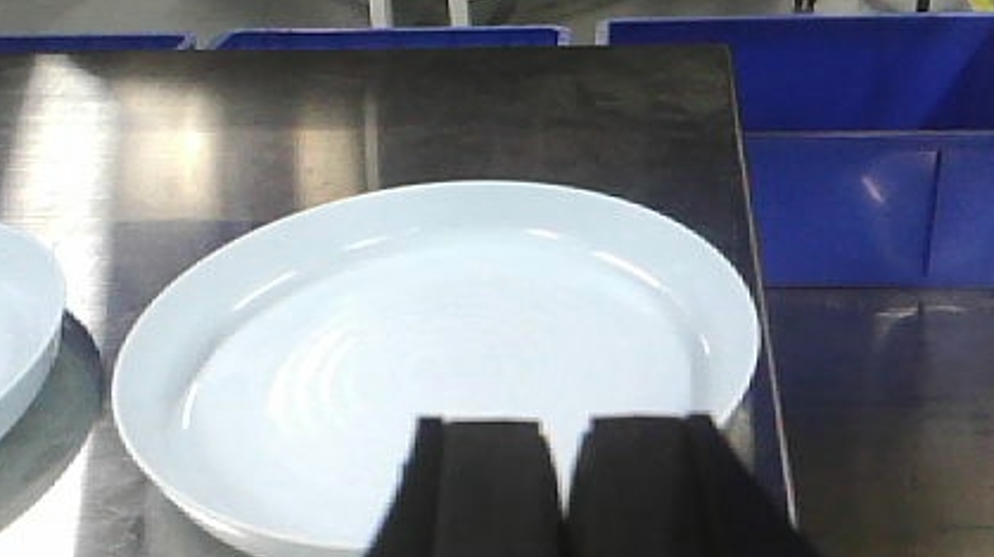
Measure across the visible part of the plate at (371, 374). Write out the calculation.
True span ≈ 18.1 cm
Endpoints: (144, 467), (701, 239)
Apparent span = √((701 - 144)² + (467 - 239)²) = 602 px
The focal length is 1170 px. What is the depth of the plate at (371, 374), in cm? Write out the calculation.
Depth = focal length · true span / apparent span = 1170 · 18.1 / 602 = 35.2 cm
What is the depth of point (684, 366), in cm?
34.8
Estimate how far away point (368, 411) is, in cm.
33.9
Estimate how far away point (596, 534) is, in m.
0.097
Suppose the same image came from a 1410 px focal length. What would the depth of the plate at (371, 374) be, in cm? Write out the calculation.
Depth = focal length · true span / apparent span = 1410 · 18.1 / 602 = 42.4 cm
